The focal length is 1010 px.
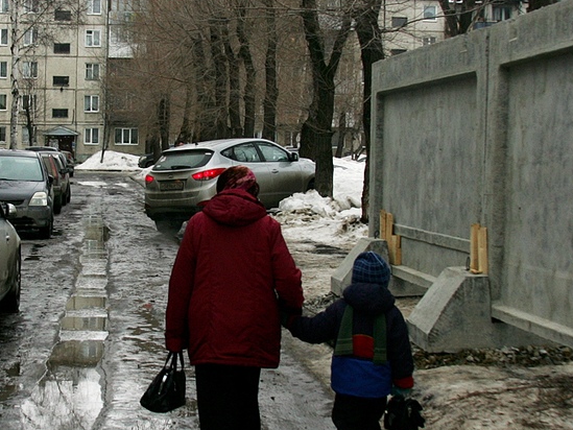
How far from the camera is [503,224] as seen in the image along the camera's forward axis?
759 centimetres

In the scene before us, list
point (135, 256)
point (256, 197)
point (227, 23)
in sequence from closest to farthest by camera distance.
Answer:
point (256, 197), point (135, 256), point (227, 23)

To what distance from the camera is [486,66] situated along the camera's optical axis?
7835 mm

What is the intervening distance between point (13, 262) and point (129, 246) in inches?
294

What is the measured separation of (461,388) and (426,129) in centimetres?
311

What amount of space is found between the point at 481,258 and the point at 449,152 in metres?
1.27

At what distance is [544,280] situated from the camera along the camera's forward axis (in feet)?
22.7

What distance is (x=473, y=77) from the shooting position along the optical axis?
829 centimetres

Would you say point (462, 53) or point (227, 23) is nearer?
point (462, 53)

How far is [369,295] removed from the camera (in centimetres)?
502

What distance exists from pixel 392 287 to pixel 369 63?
414 inches

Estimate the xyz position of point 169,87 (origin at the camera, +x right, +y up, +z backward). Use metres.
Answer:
(-5.76, 6.31, -49.45)

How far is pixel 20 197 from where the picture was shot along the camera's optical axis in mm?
18139

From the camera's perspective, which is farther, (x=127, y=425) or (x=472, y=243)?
(x=472, y=243)

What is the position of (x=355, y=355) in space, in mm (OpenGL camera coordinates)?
(327, -685, -5078)

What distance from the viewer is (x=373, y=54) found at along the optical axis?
19356 millimetres

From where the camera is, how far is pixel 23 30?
42976 millimetres

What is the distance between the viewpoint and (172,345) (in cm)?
510

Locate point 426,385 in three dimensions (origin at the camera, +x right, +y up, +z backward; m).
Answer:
(0.94, -1.16, -7.19)

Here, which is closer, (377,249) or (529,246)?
(529,246)

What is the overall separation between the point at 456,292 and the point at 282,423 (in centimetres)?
189

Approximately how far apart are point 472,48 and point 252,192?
3587mm

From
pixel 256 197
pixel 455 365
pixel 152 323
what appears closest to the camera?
pixel 256 197
